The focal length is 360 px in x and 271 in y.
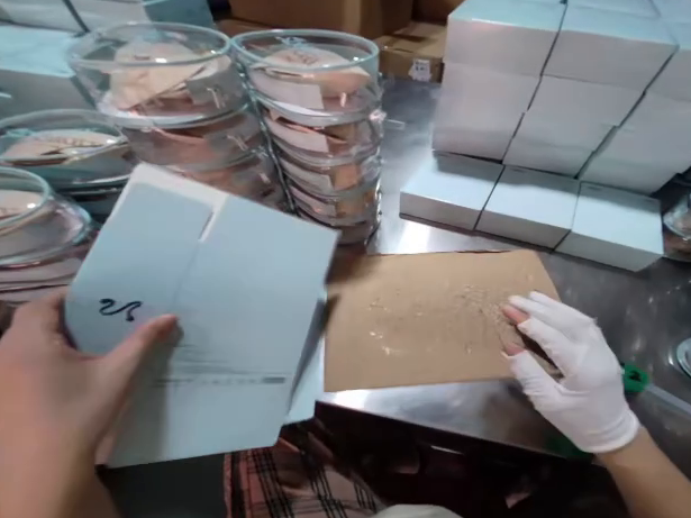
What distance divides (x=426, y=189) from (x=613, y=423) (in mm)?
469

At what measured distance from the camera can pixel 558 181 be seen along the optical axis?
56.4 centimetres

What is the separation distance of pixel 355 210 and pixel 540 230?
0.29m

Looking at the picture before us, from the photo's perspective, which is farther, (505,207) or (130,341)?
(505,207)

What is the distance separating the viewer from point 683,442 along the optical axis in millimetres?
339

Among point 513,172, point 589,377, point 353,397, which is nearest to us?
point 589,377

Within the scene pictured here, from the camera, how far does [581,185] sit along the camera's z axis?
0.55m

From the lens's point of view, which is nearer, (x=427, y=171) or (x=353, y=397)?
(x=353, y=397)

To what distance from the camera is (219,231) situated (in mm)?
357

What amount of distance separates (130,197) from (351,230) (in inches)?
12.48

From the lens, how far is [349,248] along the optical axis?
1.923 ft

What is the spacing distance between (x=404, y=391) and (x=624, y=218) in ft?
1.58

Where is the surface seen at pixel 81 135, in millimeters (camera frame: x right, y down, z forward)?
(-306, -196, 500)

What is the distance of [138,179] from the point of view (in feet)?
1.04

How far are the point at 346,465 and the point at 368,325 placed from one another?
30.8cm

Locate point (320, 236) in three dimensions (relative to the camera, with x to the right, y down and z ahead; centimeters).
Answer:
(-2.4, -3.5, 41.7)

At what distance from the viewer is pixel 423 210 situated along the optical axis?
1.891 ft

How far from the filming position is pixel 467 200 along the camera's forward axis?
1.782 ft

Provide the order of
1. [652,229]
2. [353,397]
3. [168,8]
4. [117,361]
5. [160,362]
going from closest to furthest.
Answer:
1. [117,361]
2. [160,362]
3. [353,397]
4. [652,229]
5. [168,8]

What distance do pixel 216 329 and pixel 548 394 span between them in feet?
0.95

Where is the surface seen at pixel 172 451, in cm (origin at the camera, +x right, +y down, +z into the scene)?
(-13.7, 21.0, 32.8)

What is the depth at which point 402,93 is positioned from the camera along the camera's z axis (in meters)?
1.04

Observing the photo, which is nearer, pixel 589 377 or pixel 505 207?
pixel 589 377
